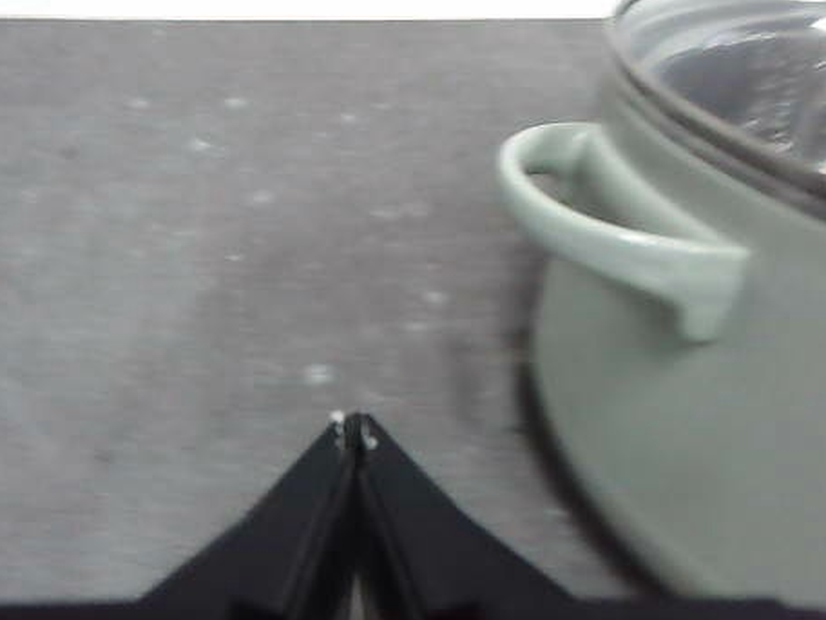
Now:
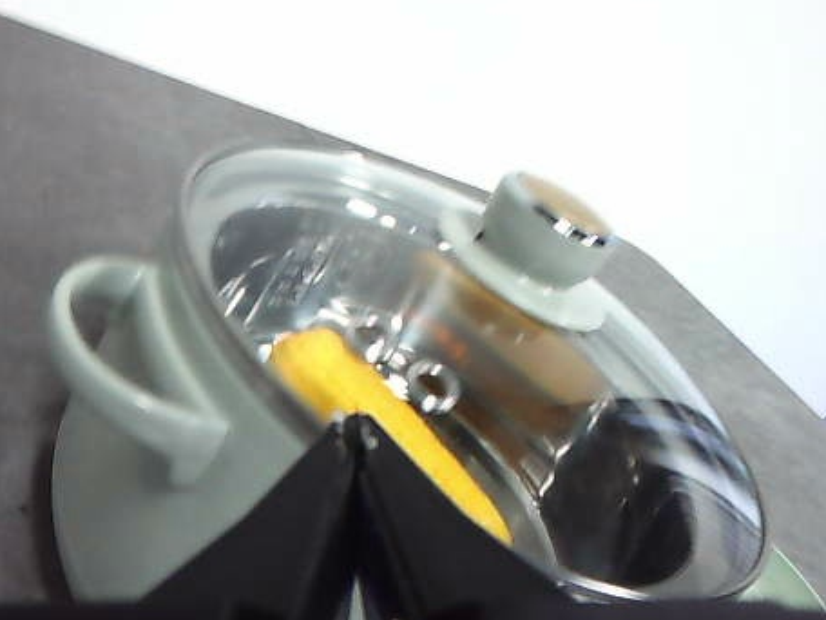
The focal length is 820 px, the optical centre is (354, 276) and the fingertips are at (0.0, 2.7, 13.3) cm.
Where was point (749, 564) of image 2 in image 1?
out of view
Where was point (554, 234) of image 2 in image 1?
out of view
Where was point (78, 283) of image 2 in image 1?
[522, 146]
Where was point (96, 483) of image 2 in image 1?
[595, 360]
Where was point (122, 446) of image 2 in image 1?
[614, 309]
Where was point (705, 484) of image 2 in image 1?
out of view
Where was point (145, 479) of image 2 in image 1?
[651, 342]
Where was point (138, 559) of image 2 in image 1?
[663, 440]
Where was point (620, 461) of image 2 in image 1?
out of view
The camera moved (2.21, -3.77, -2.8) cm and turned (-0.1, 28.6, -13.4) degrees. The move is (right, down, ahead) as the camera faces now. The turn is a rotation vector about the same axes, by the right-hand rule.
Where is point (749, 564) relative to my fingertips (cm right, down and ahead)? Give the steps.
In image 1: out of view, so can't triangulate
Depth ≈ 27.5 cm
Right of the camera ≈ 13.1 cm
Down from the camera ≈ 9.6 cm
Offset = (right, down, depth) − fingertips = (13.1, 9.6, 27.5) − (0.0, 2.7, 13.3) = (13.1, 6.9, 14.2) cm
Would the fingertips close on that exact spot? no
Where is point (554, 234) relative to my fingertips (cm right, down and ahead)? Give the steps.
In image 1: out of view, so can't triangulate
Depth ≈ 27.2 cm
Right of the camera = (x − centre x) × depth ÷ focal length = (554 − 354) × 27.2 ÷ 820 = 6.6 cm
Down from the camera = (y − centre y) × depth ÷ focal length = (234 − 276) × 27.2 ÷ 820 = -1.4 cm
Offset = (right, down, depth) − fingertips = (6.6, -1.4, 27.2) − (0.0, 2.7, 13.3) = (6.6, -4.1, 13.9) cm
Would the fingertips close on that exact spot? no
